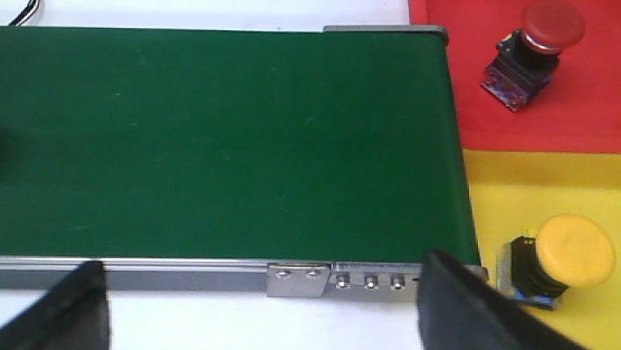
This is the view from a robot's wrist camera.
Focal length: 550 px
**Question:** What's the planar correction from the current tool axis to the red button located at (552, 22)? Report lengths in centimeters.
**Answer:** To line the gripper up with the red button located at (552, 22) in its own frame, it should move 17.6 cm to the right and 2.2 cm up.

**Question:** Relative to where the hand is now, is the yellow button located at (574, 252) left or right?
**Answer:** Right, no doubt.

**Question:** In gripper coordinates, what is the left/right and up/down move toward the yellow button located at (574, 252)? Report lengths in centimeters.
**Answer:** Aligning the claw with the yellow button located at (574, 252) in the tool frame takes 15.2 cm to the right and 7.5 cm down.

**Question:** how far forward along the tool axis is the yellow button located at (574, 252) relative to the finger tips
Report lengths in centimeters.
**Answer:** 14.3 cm in the pointing direction.

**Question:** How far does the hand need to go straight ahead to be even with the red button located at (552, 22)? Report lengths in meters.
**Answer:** 0.251 m ahead.

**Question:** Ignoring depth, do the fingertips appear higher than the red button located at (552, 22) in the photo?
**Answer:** No.

